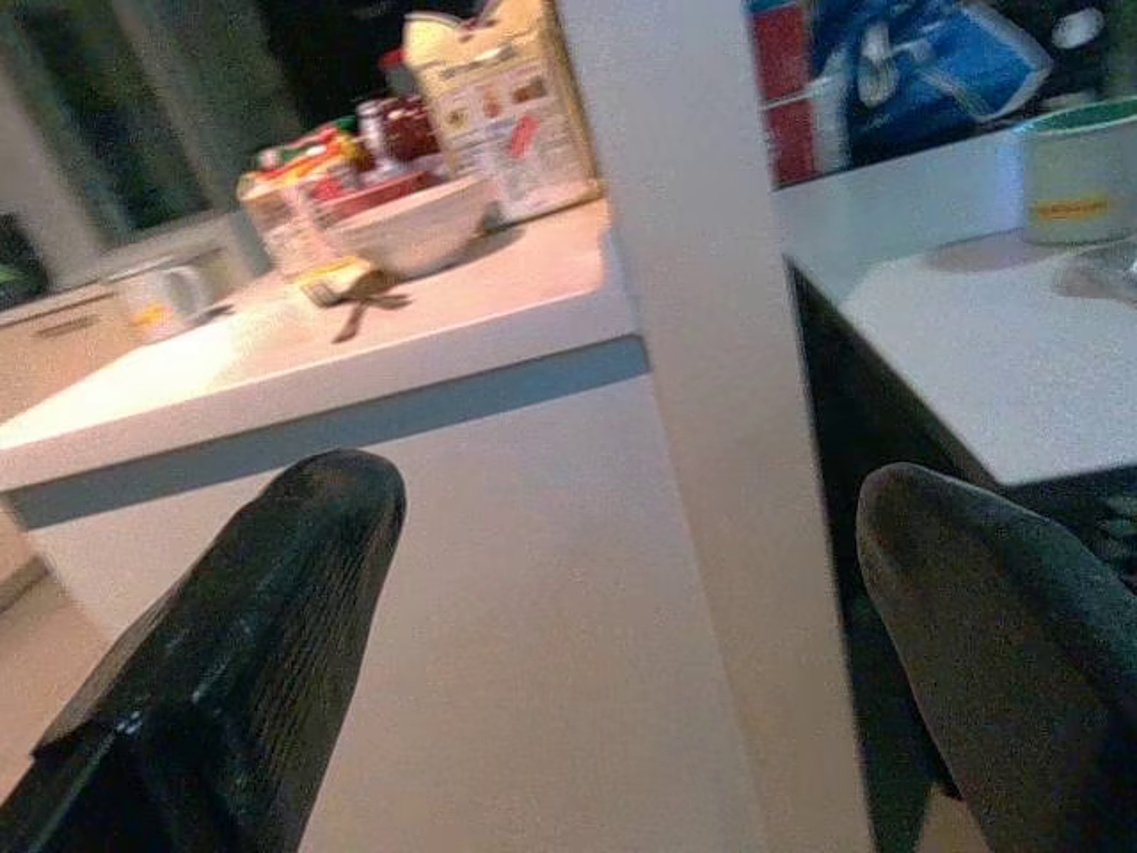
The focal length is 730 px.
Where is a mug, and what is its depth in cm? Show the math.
Position in the image: (164, 294)
Opposite edges: (126, 314), (202, 276)
Apparent size = √((202 − 126)² + (314 − 276)²) = 85 px
True size ≈ 8.8 cm
Depth = focal length × true size / apparent size = 730 × 8.8 / 85 = 75.6 cm
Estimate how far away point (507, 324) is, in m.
0.452
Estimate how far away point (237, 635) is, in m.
0.060
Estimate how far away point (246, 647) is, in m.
0.060
